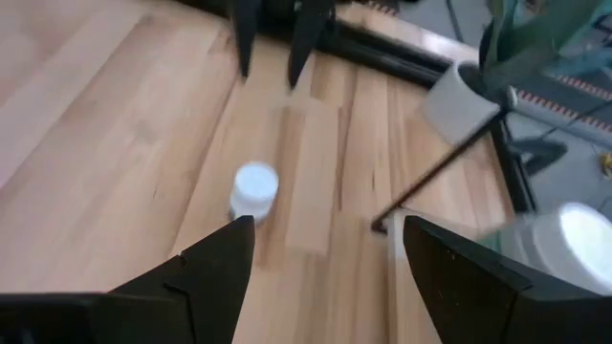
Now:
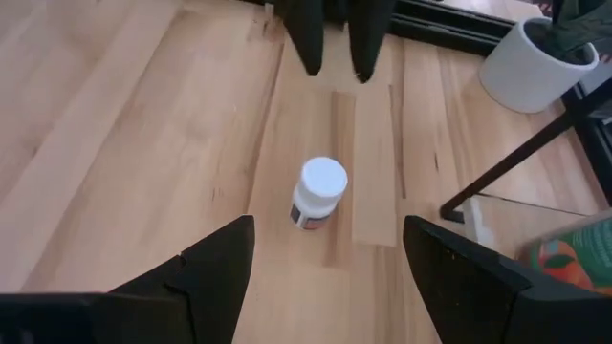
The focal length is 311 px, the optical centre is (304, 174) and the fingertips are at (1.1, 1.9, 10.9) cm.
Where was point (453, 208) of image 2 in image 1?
[382, 221]
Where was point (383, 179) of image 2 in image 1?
[322, 192]
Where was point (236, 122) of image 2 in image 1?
[187, 127]
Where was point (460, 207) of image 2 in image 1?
[386, 220]
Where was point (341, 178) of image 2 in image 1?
[273, 185]
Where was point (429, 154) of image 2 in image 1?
[368, 172]
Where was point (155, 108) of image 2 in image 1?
[107, 106]
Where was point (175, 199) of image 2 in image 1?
[114, 196]
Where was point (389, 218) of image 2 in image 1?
[322, 228]
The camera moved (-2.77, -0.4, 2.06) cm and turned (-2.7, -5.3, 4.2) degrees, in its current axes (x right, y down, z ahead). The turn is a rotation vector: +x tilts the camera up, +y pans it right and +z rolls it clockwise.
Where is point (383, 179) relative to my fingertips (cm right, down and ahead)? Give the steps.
Same point in image 1: (322, 192)
Lens distortion: small
Corrected for the turn = (322, 192) rotated by (2.7, 5.3, -4.2) degrees = (352, 175)
Shift in x = 352 - 383 = -31 px
Pixels from centre = 352 - 304 = 48 px
Depth = (focal length * move right - pixels from centre * move ahead) / shift = (311 * (-2.77) - 48 * 2.06) / (-31) = (-861.47 - 98.88) / (-31) = -960.35 / (-31) = 31.0 cm
Right of the camera = (x - centre x) * depth / focal length = (383 - 304) * 31.0 / 311 = 7.9 cm
Down from the camera = (y - centre y) * depth / focal length = (179 - 174) * 31.0 / 311 = 0.5 cm
Offset = (right, down, depth) - fingertips = (7.9, 0.5, 31.0) - (1.1, 1.9, 10.9) = (6.8, -1.4, 20.1) cm
Between the fingers? no
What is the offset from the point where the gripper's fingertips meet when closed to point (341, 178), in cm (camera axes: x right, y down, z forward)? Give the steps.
Same point in image 1: (273, 185)
Lens distortion: small
Corrected for the turn = (273, 185) rotated by (2.7, 5.3, -4.2) degrees = (302, 172)
Shift in x = 302 - 341 = -39 px
Pixels from centre = 302 - 304 = -2 px
Depth = (focal length * move right - pixels from centre * move ahead) / shift = (311 * (-2.77) - (-2) * 2.06) / (-39) = (-861.47 - (-4.12)) / (-39) = -857.35 / (-39) = 22.0 cm
Right of the camera = (x - centre x) * depth / focal length = (341 - 304) * 22.0 / 311 = 2.6 cm
Down from the camera = (y - centre y) * depth / focal length = (178 - 174) * 22.0 / 311 = 0.3 cm
Offset = (right, down, depth) - fingertips = (2.6, 0.3, 22.0) - (1.1, 1.9, 10.9) = (1.5, -1.6, 11.1) cm
Between the fingers? no
